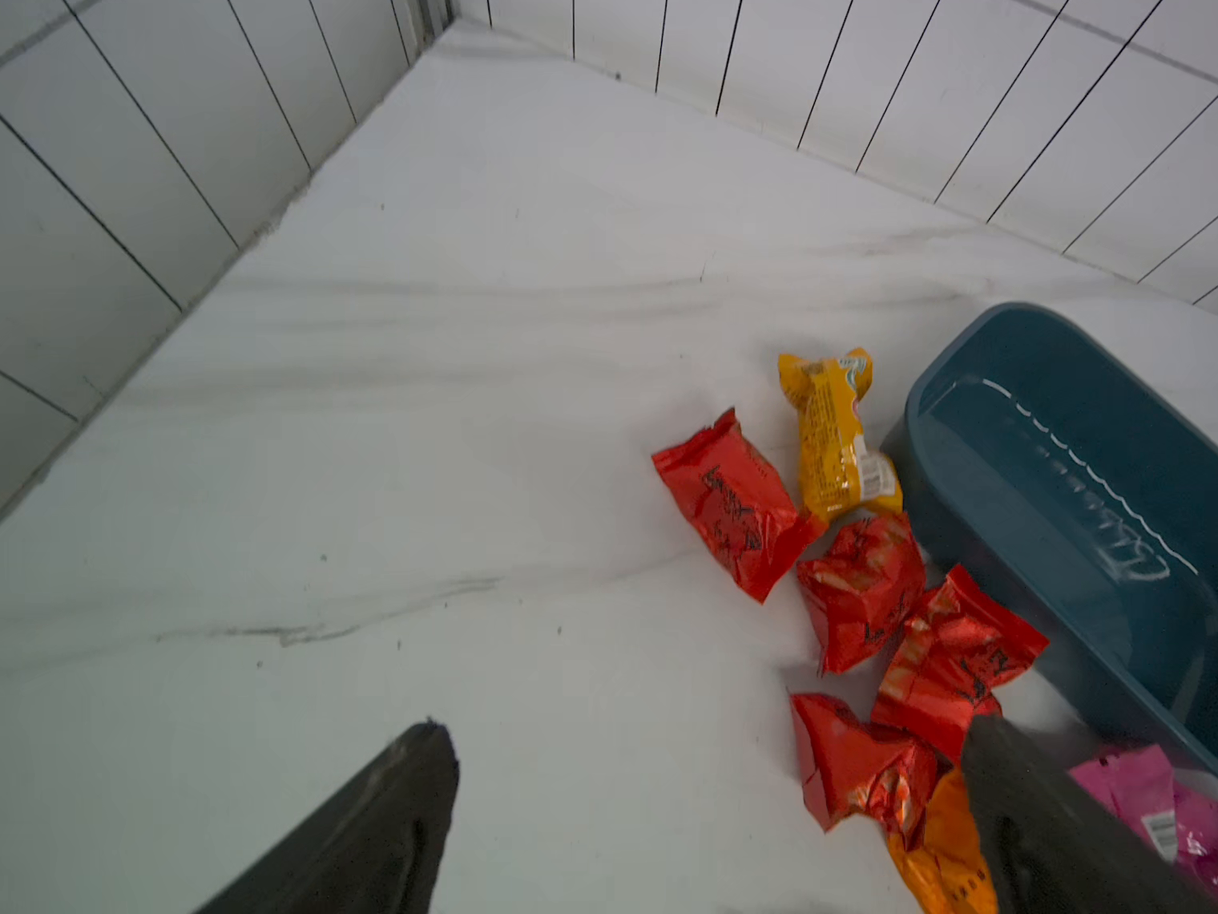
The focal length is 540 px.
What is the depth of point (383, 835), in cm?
7.2
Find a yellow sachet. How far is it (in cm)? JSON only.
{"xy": [844, 471], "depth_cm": 28.4}
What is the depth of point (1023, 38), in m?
0.380
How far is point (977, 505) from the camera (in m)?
0.340
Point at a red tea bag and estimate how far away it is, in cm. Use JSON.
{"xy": [866, 584], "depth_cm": 25.5}
